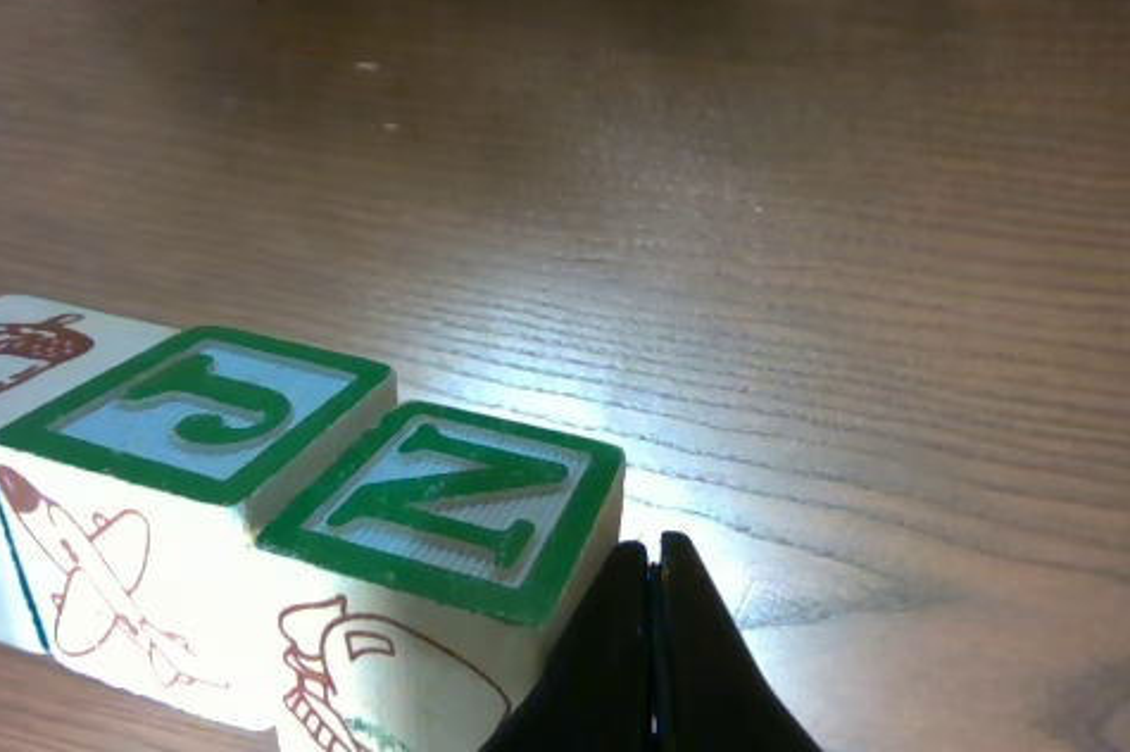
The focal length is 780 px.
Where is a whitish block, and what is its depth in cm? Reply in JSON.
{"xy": [148, 467], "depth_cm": 8.6}
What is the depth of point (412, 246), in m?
0.223
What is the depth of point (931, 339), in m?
0.210
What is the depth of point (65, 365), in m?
0.103
